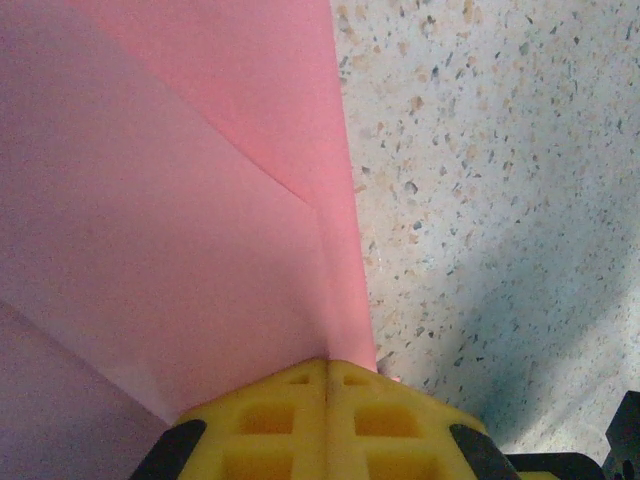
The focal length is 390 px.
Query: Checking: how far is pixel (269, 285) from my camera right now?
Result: 3.0 inches
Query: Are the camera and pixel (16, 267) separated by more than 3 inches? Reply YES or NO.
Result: NO
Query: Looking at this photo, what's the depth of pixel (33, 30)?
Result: 2.0 inches
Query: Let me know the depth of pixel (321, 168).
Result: 3.1 inches
